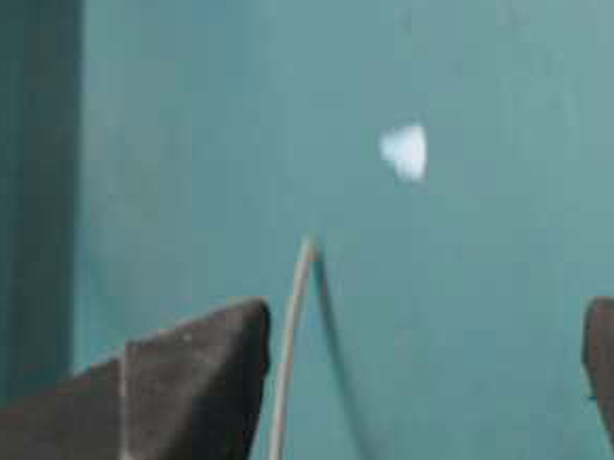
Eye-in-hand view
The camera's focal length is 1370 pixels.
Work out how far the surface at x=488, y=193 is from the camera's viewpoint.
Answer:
Roughly 28.9 centimetres.
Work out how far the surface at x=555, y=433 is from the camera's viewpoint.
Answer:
Roughly 26.0 centimetres.
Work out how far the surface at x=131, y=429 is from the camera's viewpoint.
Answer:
Roughly 10.0 centimetres.
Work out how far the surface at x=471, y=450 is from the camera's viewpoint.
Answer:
Roughly 26.0 centimetres.
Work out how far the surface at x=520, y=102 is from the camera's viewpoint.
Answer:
Roughly 30.0 centimetres.
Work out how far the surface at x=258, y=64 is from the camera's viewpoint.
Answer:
Roughly 31.4 centimetres.
